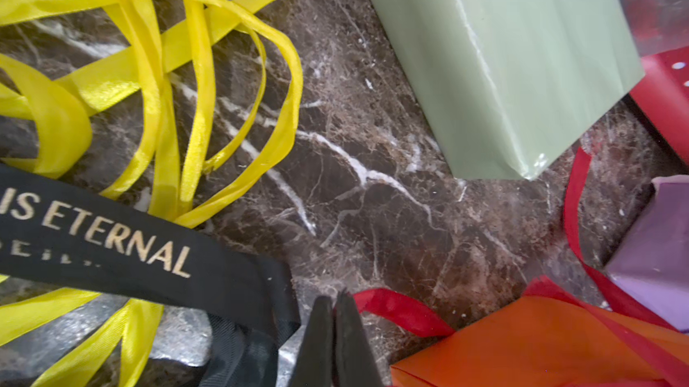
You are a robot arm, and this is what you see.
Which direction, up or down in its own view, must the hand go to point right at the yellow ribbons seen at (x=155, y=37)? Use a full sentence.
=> To point straight at the yellow ribbons seen at (x=155, y=37), the robot's hand shifts in its camera picture up.
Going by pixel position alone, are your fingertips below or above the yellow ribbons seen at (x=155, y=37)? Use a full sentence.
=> The fingertips appear below the yellow ribbons seen at (x=155, y=37) in the image.
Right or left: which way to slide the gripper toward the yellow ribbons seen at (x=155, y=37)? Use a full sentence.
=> To bring the tool in line with the yellow ribbons seen at (x=155, y=37), nudge it left.
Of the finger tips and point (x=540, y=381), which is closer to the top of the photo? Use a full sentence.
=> The finger tips are nearer the top of the photo than point (x=540, y=381).
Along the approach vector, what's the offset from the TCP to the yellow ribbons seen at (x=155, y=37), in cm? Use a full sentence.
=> To be level with the yellow ribbons seen at (x=155, y=37), the gripper must still advance 7.9 centimetres.
